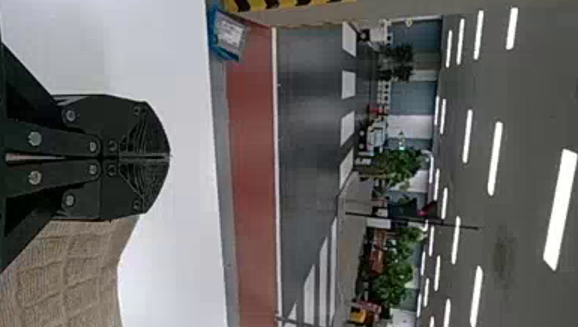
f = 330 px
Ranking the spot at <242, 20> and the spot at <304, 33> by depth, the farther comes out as the spot at <304, 33>.
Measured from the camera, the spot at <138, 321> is 0.4 m away.
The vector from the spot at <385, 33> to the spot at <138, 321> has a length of 9.0 m.
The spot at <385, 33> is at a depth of 8.3 m.
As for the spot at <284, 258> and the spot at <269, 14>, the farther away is the spot at <284, 258>.
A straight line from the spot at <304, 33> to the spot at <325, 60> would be 1.2 m long.
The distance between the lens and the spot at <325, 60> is 4.9 m.
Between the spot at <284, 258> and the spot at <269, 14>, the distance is 2.5 m.
